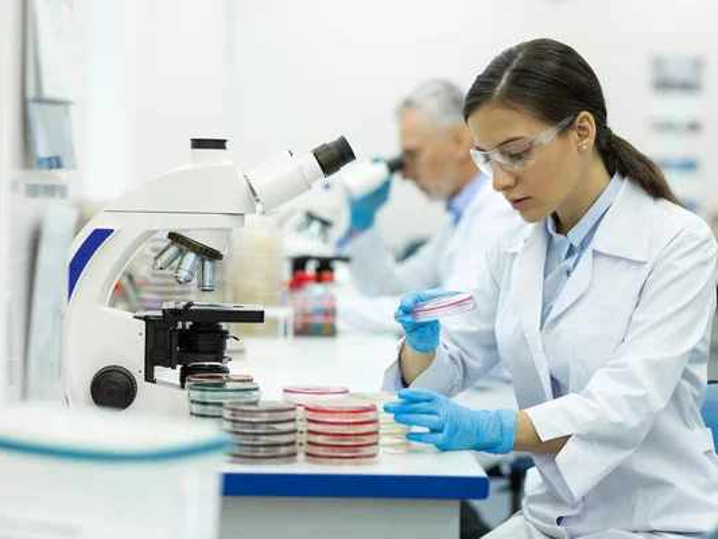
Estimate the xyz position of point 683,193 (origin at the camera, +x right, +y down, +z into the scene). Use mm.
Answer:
(1987, -466, 6229)

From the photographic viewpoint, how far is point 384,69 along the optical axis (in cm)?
603

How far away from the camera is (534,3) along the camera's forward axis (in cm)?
608

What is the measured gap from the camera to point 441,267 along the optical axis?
3.89 m

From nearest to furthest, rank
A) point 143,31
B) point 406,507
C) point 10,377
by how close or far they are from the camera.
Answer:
1. point 406,507
2. point 10,377
3. point 143,31

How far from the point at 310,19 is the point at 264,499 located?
4.95m

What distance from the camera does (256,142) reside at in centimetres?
589

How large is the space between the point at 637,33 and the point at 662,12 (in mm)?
203

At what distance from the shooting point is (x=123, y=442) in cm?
81

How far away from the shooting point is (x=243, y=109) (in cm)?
588

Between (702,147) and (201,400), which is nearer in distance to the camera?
(201,400)

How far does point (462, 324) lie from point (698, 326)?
51cm

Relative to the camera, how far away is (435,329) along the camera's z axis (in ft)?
6.38

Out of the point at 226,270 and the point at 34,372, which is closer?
the point at 34,372

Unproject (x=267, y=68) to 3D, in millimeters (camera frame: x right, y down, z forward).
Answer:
(-540, -1188, 5970)

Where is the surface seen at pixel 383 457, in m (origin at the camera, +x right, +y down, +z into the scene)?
(0.04, 0.28, 1.52)

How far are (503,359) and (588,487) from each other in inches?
15.5

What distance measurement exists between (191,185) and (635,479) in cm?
93

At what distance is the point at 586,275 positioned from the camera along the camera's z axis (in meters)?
1.86

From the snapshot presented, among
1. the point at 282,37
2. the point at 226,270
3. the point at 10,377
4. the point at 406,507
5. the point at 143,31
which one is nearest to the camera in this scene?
the point at 406,507

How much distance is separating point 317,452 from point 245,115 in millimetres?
4619

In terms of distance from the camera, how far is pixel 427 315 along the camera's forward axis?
5.95 feet

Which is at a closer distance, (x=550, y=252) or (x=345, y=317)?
(x=550, y=252)
